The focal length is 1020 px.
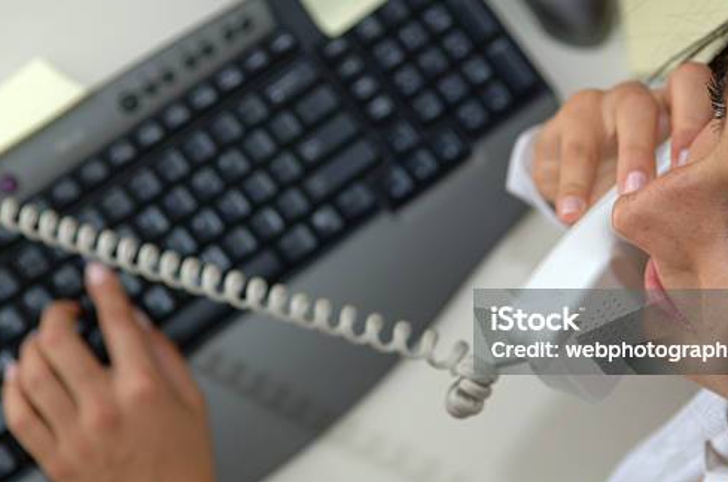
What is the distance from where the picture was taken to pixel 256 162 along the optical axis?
0.64 metres

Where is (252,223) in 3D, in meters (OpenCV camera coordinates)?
(-0.07, -0.01, 0.63)

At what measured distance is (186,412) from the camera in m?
0.61

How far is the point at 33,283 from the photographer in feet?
2.00

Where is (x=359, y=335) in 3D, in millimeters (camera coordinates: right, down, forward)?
(-3, 58, 625)

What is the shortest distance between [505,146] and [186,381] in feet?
0.83

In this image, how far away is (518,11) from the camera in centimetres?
74

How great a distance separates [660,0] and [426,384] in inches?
12.8

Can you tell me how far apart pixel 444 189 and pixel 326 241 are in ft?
0.29

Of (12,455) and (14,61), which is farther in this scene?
(14,61)

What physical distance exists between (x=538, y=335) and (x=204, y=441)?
21 cm

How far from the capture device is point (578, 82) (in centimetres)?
73

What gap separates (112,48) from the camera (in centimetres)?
69

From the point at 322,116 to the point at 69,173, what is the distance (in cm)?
16

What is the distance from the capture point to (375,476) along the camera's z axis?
0.62 meters

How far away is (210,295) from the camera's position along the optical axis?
612mm

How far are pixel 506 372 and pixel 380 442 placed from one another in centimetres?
9

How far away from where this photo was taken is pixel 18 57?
686 mm

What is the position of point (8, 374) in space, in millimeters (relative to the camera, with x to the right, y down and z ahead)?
(-202, 76, 588)
